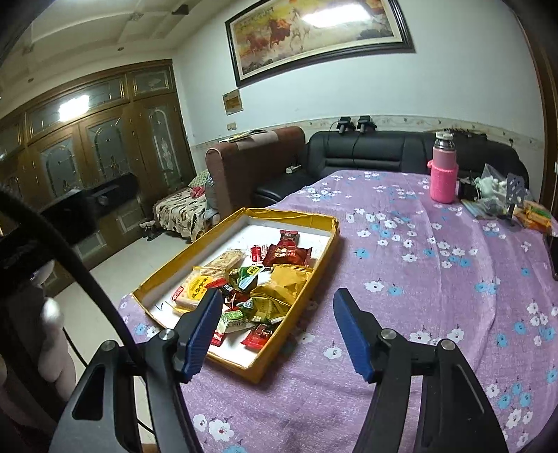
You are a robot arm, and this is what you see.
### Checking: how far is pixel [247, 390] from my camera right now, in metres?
I'd estimate 0.168 metres.

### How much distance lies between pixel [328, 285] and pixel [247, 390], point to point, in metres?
Best guess: 0.181 metres.

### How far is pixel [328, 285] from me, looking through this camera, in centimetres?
29.5 centimetres, roughly.

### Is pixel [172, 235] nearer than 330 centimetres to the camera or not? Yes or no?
Yes

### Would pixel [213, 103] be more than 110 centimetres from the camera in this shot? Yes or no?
Yes

